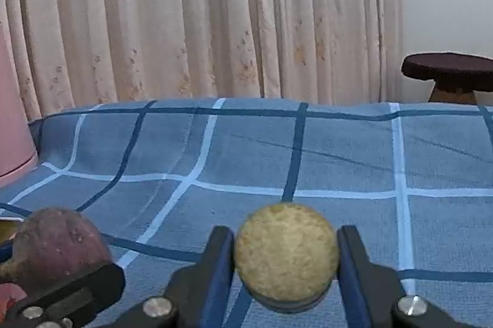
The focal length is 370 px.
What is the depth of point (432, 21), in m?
2.290
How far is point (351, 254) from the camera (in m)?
0.102
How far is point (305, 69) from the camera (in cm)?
181.7
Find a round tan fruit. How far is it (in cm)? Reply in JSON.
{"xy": [287, 257], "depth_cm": 10.4}
